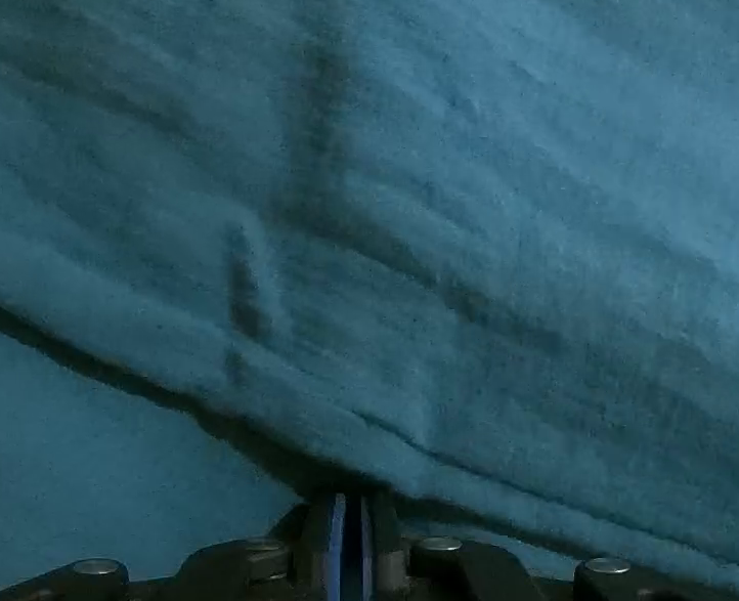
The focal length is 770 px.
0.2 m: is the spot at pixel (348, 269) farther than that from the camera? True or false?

false

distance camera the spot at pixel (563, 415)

0.130 m

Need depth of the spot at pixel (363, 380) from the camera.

0.132 m

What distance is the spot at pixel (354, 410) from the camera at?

0.131 m

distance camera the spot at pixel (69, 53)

0.141 m

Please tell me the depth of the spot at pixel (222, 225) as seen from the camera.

0.137 m

